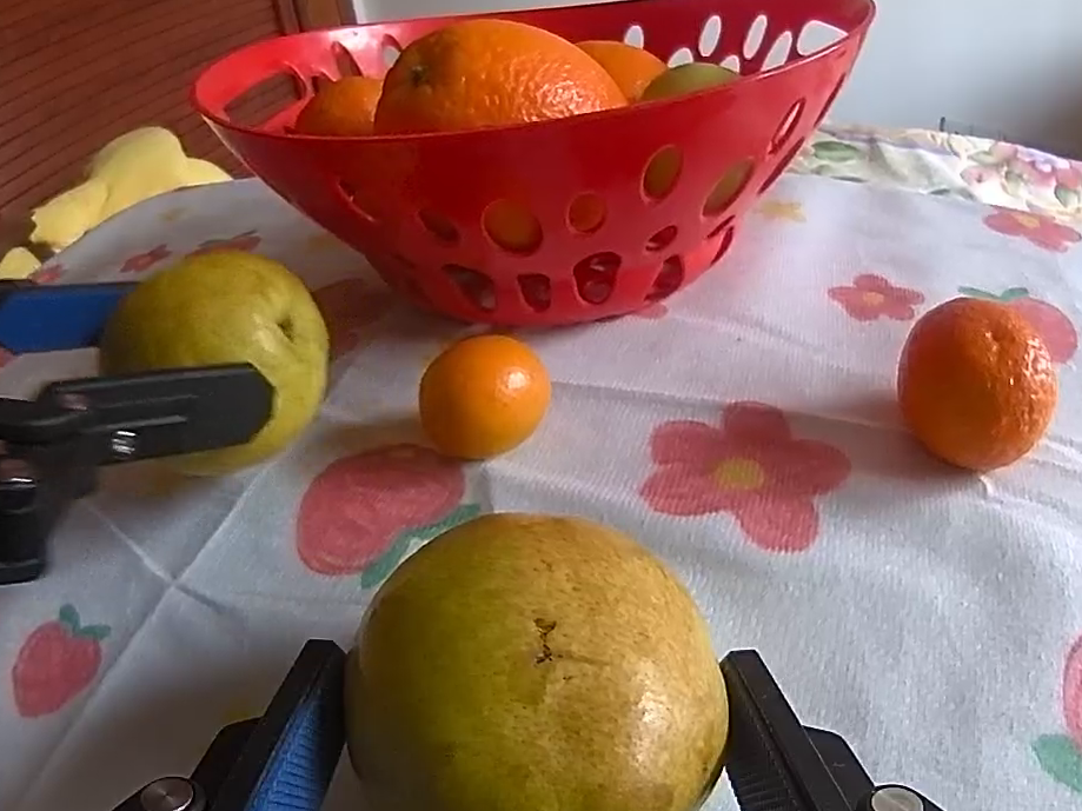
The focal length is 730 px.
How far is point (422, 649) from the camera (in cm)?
9.4
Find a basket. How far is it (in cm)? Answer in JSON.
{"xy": [316, 155], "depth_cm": 16.8}
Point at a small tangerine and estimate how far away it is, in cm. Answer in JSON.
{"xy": [486, 397], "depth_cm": 18.5}
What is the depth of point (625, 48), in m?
0.26
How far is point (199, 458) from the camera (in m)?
0.16
